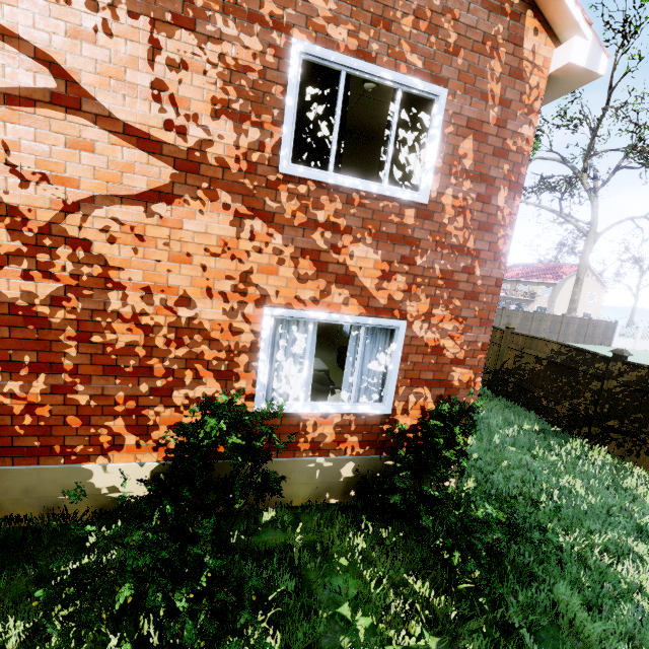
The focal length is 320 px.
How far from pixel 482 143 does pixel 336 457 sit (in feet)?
15.9

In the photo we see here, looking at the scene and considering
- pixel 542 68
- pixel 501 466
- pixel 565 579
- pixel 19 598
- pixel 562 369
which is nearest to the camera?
pixel 19 598

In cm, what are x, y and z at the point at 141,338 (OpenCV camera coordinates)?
(-213, 16, 378)

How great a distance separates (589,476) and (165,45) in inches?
380

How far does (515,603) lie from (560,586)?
0.65 meters

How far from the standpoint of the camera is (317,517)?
457 centimetres

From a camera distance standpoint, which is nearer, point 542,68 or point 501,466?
point 542,68

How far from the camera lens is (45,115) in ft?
10.4

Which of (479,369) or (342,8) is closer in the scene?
(342,8)

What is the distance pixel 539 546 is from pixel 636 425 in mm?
5411

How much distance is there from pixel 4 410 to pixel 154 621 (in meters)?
2.71

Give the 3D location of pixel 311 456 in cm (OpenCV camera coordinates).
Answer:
(-18, 190, 465)

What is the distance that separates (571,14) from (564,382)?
308 inches

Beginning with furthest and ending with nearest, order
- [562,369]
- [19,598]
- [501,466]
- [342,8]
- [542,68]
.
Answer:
[562,369] → [501,466] → [542,68] → [342,8] → [19,598]

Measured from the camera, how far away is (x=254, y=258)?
12.9 feet

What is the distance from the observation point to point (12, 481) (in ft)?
12.2

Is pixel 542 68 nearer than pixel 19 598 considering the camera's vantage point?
No

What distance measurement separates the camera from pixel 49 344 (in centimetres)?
355

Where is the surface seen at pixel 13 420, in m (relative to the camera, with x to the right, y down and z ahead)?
(-3.45, 1.06, 3.60)

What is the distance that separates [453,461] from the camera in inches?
181

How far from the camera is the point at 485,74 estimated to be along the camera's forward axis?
4242 millimetres

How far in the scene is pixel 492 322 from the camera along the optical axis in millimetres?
5023

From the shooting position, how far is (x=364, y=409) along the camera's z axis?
4.71 meters
